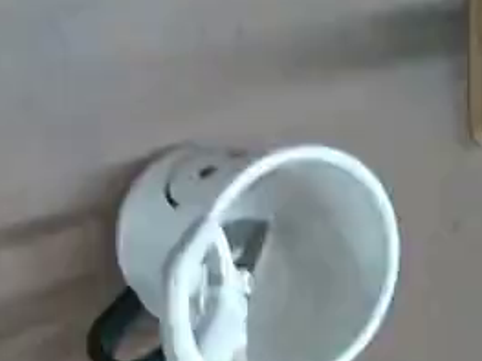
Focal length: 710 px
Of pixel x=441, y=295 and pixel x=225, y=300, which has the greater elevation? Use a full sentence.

Of pixel x=441, y=295 and pixel x=225, y=300, pixel x=225, y=300 is higher.

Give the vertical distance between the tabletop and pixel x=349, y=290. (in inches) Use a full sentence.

Relative to the tabletop, the height of pixel x=349, y=290 is 3 in.

